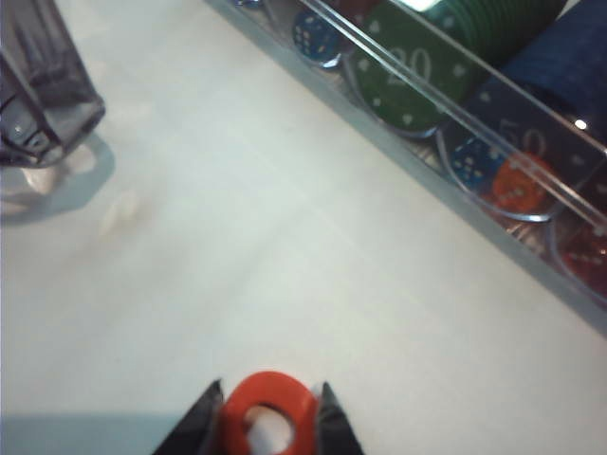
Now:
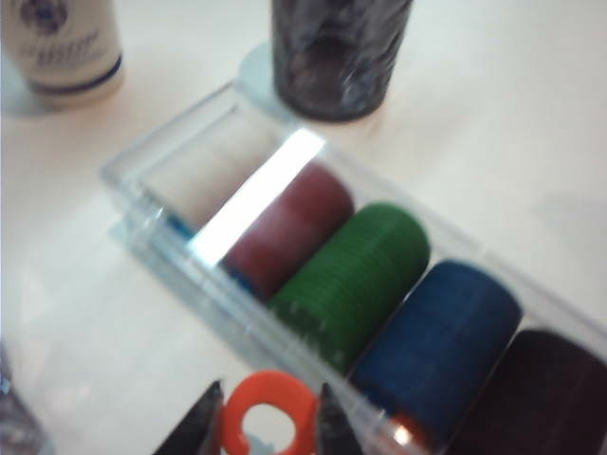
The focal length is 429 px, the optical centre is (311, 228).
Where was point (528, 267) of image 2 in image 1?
out of view
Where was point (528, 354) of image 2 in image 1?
out of view
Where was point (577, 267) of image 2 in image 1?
out of view
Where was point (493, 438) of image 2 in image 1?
out of view
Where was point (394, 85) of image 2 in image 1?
out of view
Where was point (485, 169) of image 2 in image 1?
out of view
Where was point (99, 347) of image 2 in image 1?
[162, 71]
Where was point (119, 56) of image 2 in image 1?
out of view
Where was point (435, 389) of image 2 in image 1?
[594, 88]
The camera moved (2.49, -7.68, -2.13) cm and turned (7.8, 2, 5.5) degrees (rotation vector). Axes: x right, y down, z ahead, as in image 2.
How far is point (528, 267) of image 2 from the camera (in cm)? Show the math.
In image 1: out of view, so can't triangulate
Estimated depth ≈ 20.9 cm
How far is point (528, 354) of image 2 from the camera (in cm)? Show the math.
In image 1: out of view, so can't triangulate
Estimated depth ≈ 14.7 cm
